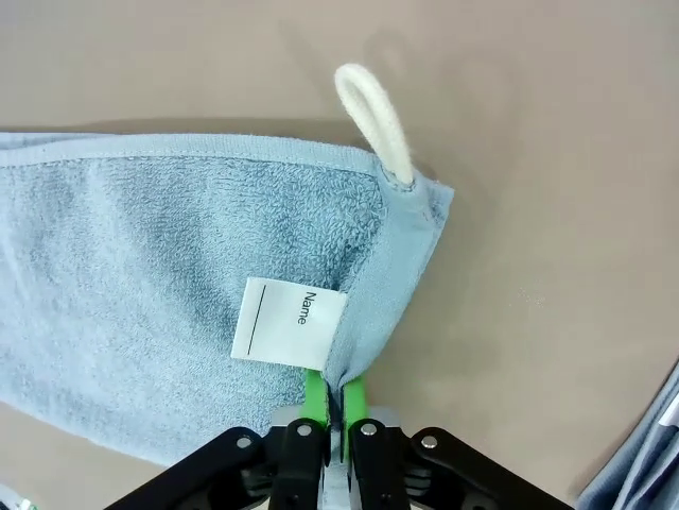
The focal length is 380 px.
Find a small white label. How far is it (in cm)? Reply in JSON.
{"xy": [289, 321], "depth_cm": 14.1}
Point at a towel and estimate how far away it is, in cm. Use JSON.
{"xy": [135, 238], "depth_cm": 13.6}
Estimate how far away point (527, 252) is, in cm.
13.0
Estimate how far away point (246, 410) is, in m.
0.167
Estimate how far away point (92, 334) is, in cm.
15.9
